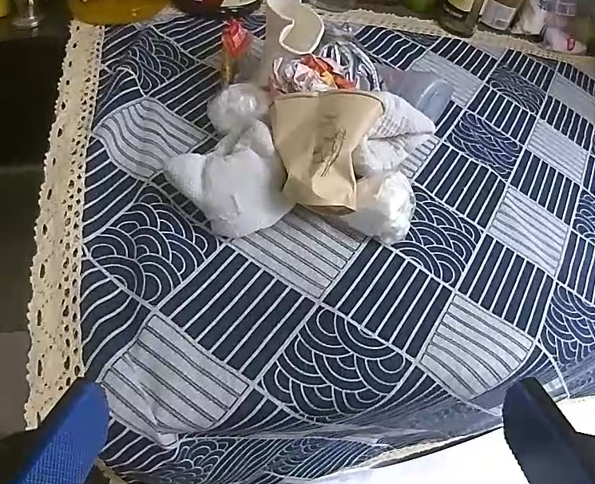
Where in the image can you see a blue patterned cloth?
Answer: (x=386, y=319)
Find a torn white cup. Give the pixel, then the depth in centimeters.
Answer: (x=287, y=25), 37.5 centimetres
